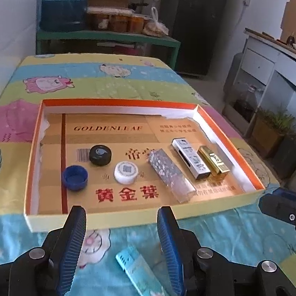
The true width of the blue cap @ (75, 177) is 3.1 centimeters.
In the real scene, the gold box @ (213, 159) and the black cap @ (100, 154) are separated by 16.9 centimeters, point to point.
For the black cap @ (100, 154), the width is 3.0 centimeters.
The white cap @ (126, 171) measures 2.9 centimeters across.
